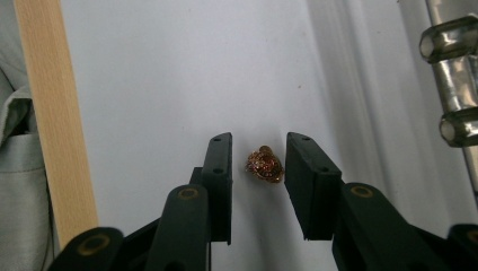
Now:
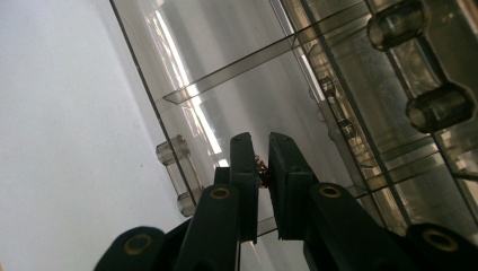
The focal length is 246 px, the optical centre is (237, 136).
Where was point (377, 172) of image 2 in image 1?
out of view
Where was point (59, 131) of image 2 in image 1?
[193, 22]
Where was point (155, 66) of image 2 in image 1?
out of view
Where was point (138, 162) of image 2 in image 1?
[296, 81]
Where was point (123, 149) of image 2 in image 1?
[278, 61]
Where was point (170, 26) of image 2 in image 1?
out of view
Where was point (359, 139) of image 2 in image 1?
out of view
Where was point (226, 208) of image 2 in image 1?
on the gripper
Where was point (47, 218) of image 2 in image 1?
[158, 133]
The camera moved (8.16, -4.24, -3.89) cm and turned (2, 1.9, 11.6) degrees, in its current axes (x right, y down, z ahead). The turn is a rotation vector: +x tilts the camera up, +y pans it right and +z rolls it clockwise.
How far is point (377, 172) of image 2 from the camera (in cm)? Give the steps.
In image 1: out of view, so can't triangulate
Estimated depth ≈ 14.6 cm
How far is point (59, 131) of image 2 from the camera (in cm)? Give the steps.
In image 1: (193, 22)
Lens distortion: small
Without the rotation = (193, 22) rotated by (-2, -1.9, -11.6) degrees = (164, 43)
Shift in x = 164 - 59 = 105 px
Pixels from centre = 164 - 237 = -73 px
Depth = (focal length * move right - pixels from centre * move ahead) / shift = (246 * 8.16 - (-73) * (-3.89)) / 105 = (2007.36 - 283.97) / 105 = 1723.39 / 105 = 16.4 cm
